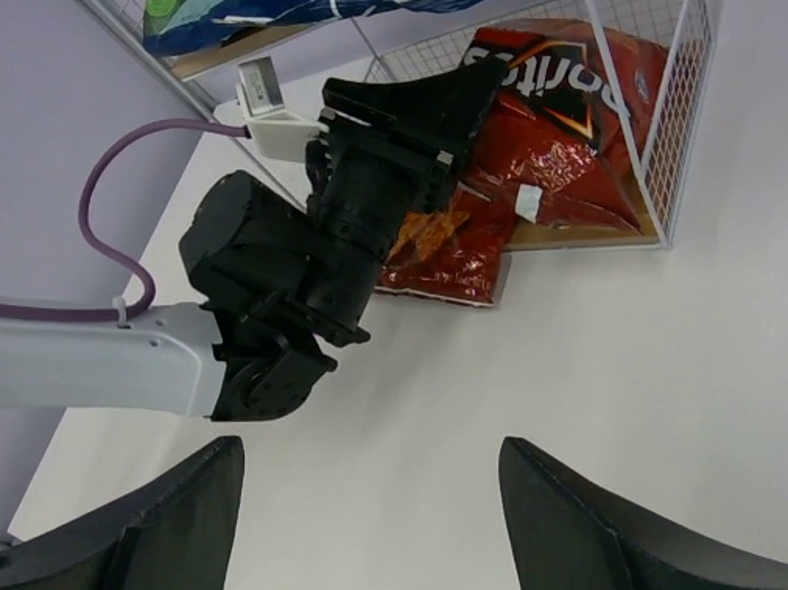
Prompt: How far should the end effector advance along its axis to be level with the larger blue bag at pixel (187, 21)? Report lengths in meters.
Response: approx. 0.327 metres

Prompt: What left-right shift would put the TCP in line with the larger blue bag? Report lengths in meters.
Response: 0.114 metres to the left

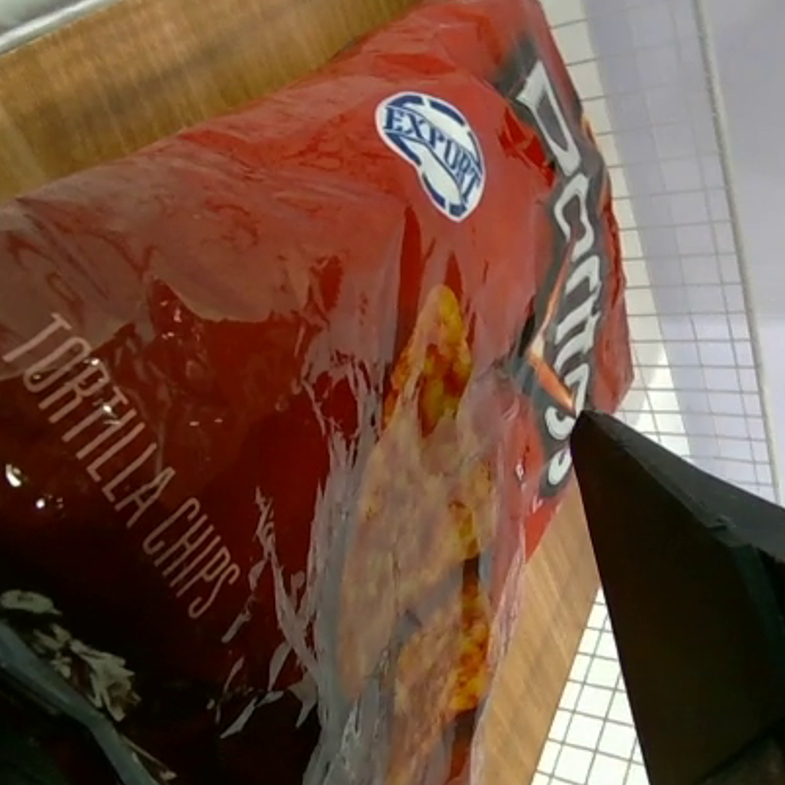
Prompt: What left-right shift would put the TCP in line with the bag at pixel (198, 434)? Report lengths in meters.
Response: 0.018 metres to the left

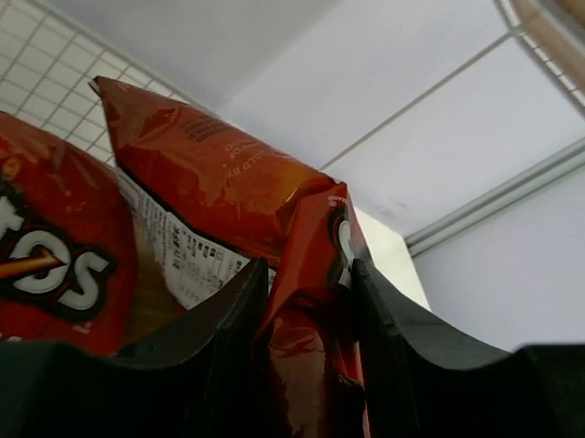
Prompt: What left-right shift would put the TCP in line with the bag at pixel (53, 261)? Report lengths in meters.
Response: 0.099 metres to the left

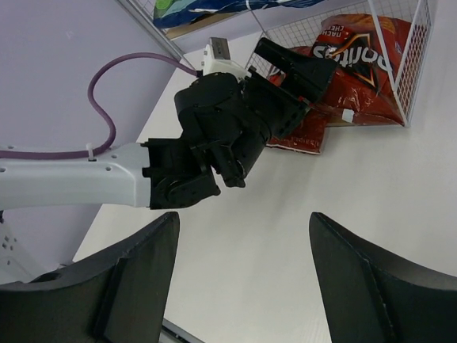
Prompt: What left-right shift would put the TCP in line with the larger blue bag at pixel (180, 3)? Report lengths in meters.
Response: 0.079 metres to the left

